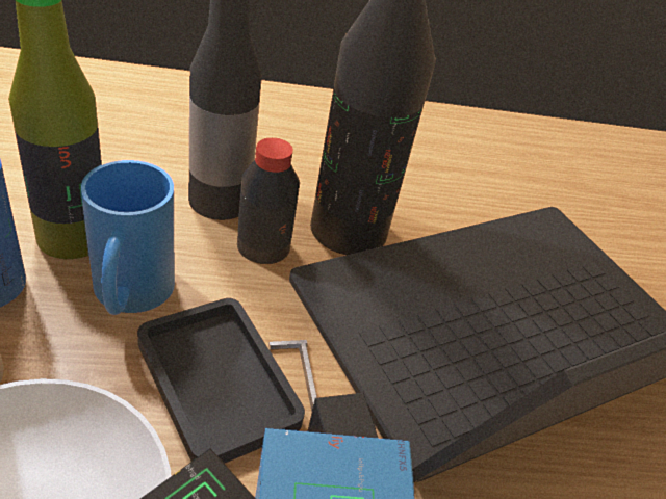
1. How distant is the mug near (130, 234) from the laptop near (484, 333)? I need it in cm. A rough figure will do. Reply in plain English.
Around 29 cm, point to point.
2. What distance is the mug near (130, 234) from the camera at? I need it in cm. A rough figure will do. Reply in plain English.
Roughly 48 cm.
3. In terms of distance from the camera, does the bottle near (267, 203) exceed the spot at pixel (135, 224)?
Yes
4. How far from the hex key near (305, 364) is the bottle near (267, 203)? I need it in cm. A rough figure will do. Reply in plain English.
Around 14 cm, point to point.
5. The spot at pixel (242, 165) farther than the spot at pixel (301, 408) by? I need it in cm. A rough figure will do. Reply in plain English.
12 cm behind.
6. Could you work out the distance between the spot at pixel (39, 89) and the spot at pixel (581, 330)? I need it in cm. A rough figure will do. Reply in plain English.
roughly 47 cm
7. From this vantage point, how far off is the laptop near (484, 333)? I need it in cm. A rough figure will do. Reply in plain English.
Around 57 cm.
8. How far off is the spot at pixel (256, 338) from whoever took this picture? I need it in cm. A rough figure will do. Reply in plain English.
I'd estimate 52 cm.
